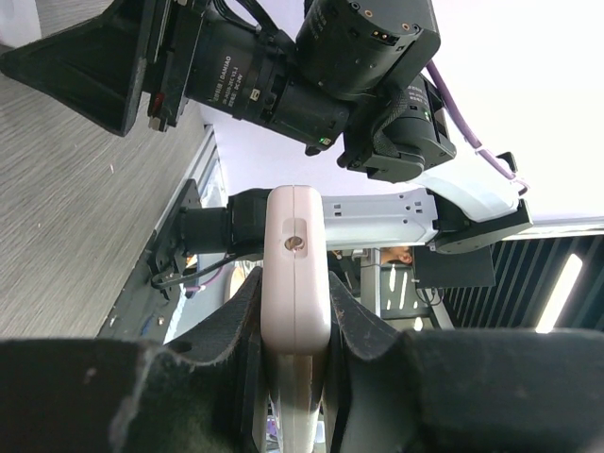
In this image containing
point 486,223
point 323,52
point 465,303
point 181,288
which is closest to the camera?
point 323,52

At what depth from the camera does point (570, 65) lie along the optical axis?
675mm

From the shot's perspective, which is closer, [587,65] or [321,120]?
[321,120]

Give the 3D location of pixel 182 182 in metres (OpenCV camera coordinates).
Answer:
(-0.173, -0.066, 0.533)

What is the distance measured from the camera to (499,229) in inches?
16.65

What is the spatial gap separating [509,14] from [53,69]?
0.70 m

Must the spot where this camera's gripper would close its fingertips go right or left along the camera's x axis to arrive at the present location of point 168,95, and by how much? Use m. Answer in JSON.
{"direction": "left", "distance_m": 0.077}

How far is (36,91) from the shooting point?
0.25 metres

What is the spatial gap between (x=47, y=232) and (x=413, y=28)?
0.26m

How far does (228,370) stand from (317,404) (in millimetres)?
43

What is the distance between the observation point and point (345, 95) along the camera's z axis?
22.5 cm

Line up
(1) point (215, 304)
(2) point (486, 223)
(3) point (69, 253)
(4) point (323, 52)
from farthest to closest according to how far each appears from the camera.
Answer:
(1) point (215, 304) > (2) point (486, 223) > (3) point (69, 253) > (4) point (323, 52)

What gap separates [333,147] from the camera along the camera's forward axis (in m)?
0.76

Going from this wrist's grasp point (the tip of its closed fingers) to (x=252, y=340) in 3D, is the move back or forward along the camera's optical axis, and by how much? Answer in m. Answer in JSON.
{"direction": "back", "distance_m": 0.060}

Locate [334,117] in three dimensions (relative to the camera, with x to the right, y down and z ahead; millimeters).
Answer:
(21, -73, 244)

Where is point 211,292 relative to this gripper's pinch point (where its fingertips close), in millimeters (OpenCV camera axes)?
(-152, 91, 484)

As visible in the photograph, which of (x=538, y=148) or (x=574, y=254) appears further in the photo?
(x=574, y=254)

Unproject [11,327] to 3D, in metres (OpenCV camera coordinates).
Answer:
(-0.170, 0.057, 0.213)

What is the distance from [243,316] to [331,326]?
0.89 inches

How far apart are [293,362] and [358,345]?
0.70 inches

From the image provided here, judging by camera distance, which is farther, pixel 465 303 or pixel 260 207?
pixel 465 303

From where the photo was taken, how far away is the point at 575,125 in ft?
2.43

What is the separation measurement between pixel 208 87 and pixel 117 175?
0.563 feet

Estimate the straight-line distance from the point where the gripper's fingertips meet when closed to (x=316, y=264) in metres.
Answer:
0.06

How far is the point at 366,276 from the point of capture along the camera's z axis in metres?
1.15

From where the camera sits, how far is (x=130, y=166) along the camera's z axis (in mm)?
376

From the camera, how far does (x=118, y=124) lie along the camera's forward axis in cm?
22.5
